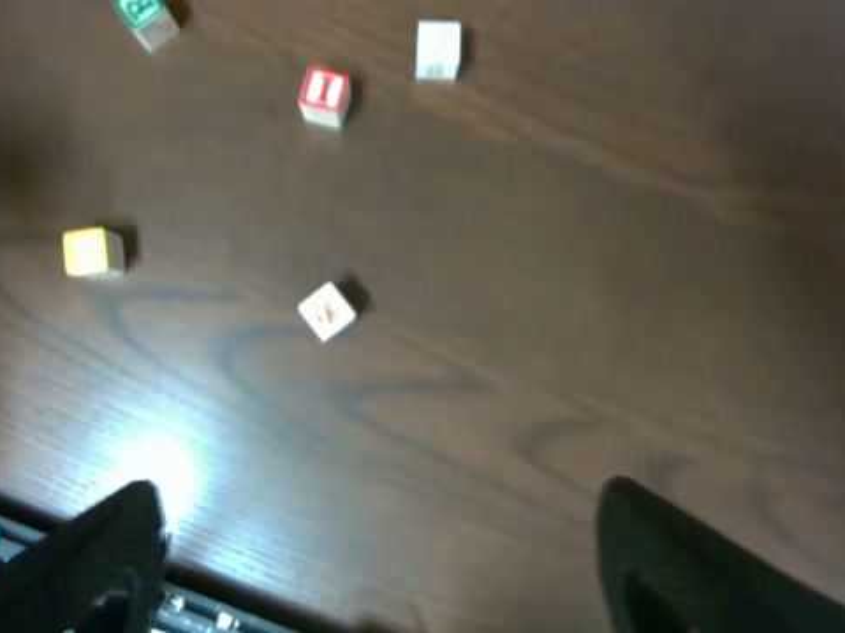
### Would pulling the cube at pixel (92, 245) toward the block at pixel (324, 97) mean dragging it to the right in the image?
yes

### Answer false or true: the cube at pixel (92, 245) is to the right of the block at pixel (324, 97).
false

### Turn the image a quarter turn anticlockwise: which of the cube at pixel (92, 245) or the block at pixel (324, 97) is then nearer the right-hand edge?
the cube

### Plotting raw top-origin pixel (x, y) centers on a standard y-up chart, which point sits nearer the chart's top, the cube at pixel (92, 245) or the block at pixel (324, 97)?
the cube

